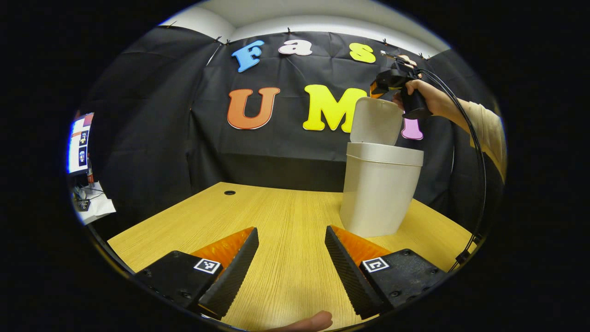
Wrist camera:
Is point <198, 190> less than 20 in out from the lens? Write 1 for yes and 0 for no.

0

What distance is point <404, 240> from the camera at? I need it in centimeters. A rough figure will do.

28 cm

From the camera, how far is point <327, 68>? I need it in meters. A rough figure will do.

0.65 m

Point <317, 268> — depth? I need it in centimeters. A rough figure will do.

22 cm

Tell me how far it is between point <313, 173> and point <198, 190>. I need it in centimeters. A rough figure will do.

70 cm

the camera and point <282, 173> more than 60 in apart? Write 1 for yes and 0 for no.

0

